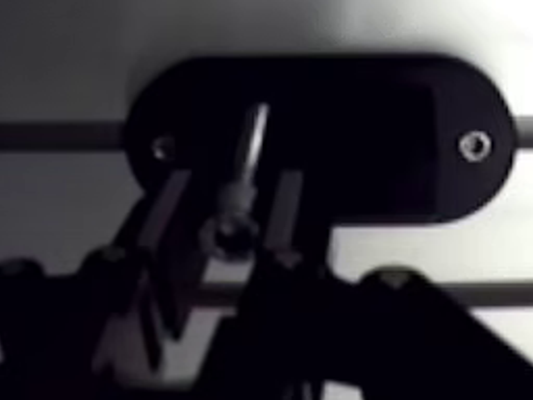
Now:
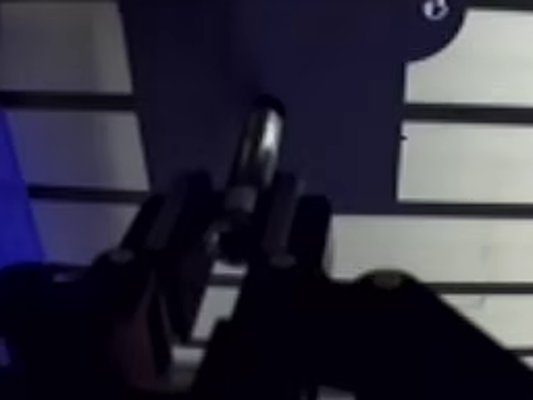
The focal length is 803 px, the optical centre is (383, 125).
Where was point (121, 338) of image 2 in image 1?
on the gripper
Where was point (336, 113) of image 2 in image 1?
out of view
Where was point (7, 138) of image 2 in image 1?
out of view
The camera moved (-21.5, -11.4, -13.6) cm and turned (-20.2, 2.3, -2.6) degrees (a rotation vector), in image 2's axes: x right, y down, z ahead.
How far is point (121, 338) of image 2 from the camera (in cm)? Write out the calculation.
In image 1: it moves with the camera, so can't triangulate
Estimated depth ≈ 11.3 cm
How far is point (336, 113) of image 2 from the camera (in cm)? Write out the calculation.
In image 1: out of view, so can't triangulate
Estimated depth ≈ 21.6 cm
